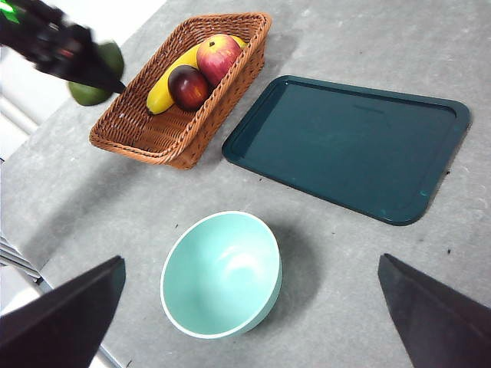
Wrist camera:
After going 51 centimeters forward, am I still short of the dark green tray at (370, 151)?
No

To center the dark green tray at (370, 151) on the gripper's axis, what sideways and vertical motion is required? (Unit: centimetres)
13.4 centimeters right; 3.6 centimeters down

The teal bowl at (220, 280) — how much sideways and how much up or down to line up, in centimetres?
3.4 centimeters left; 15.7 centimeters down

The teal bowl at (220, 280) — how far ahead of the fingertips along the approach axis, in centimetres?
20.1 centimeters

